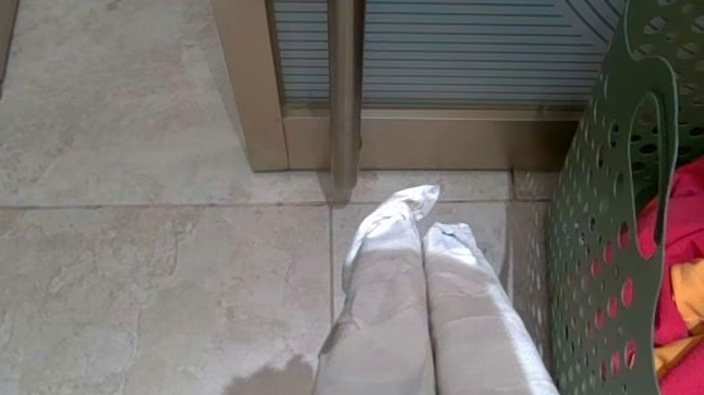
Depth comparison of the spot at pixel (703, 298) and the spot at pixel (444, 134): the farther is the spot at pixel (444, 134).
Depth comparison of the spot at pixel (468, 20) and the spot at pixel (90, 198): the farther is the spot at pixel (90, 198).
Looking through the camera, the spot at pixel (286, 148) is about 78.4 cm away.
Looking through the camera, the spot at pixel (90, 273) is about 77.4 cm away.
Along the camera's viewing axis, the spot at pixel (85, 182) is 81.7 cm out.
